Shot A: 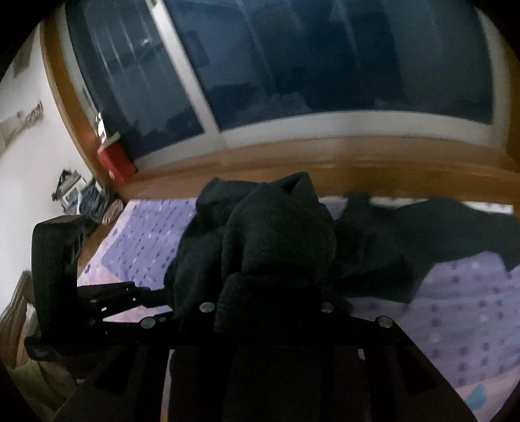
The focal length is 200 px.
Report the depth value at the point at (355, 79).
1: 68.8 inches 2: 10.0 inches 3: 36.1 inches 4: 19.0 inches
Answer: 2
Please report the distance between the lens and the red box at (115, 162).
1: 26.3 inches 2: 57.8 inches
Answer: 1
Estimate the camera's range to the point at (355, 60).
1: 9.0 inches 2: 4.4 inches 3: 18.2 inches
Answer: 1
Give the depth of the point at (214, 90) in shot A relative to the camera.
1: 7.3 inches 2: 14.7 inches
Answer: 2
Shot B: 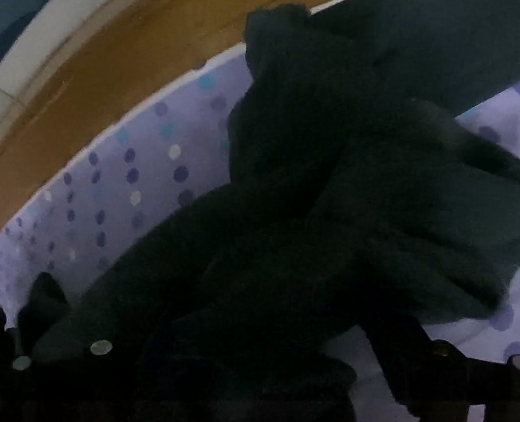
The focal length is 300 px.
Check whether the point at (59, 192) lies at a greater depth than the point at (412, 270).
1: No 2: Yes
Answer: 2
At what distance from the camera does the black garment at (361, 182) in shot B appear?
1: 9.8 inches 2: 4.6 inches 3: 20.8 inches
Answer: 2
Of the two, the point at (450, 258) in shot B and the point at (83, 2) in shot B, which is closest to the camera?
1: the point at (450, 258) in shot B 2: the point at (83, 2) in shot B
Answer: 1
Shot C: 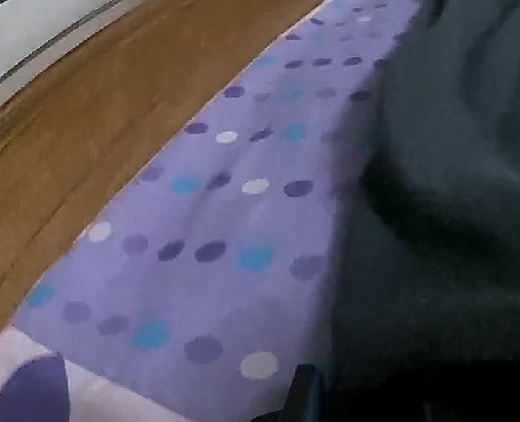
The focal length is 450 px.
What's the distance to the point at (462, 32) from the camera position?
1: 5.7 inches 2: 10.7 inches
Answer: 2
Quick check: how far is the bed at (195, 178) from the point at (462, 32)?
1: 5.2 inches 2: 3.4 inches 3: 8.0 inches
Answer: 3
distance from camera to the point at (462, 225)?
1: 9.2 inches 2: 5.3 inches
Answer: 2
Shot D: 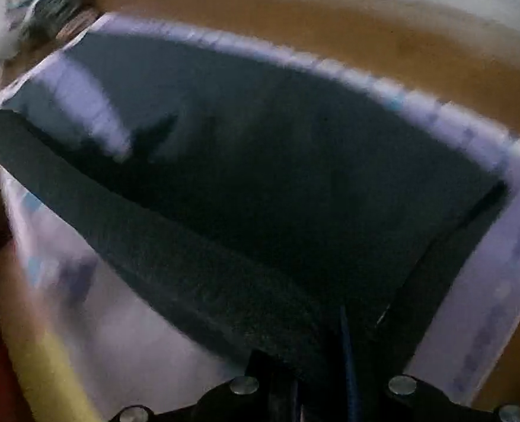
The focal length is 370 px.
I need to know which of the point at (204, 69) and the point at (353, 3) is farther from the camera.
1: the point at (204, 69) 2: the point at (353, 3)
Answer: 1
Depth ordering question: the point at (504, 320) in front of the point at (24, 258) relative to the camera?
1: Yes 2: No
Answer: 1
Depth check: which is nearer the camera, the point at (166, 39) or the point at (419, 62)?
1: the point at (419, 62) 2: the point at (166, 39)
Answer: 1
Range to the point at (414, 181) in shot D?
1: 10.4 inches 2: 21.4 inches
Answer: 1
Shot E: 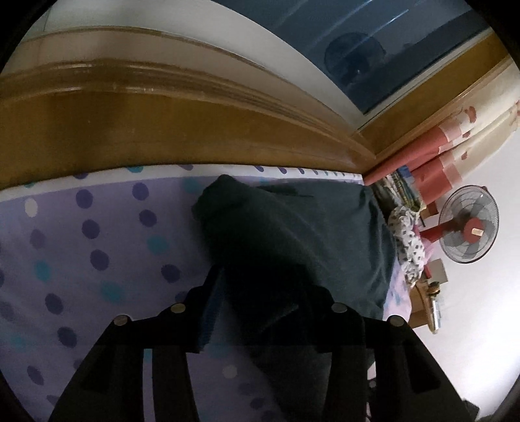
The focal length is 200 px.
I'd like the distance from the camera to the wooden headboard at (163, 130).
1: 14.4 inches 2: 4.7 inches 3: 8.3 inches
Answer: 2
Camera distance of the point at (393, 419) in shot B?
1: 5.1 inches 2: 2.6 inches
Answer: 1
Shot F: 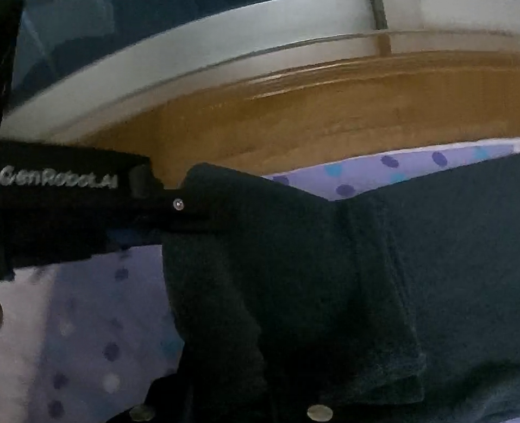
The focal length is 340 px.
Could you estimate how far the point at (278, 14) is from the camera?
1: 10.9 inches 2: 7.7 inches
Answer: 1
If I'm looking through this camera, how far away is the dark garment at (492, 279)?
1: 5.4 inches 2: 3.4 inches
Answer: 1
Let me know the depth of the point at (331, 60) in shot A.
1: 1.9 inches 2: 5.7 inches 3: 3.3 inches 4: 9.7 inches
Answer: 4
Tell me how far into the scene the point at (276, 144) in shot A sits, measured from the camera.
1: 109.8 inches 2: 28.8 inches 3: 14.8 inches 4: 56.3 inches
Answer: 3
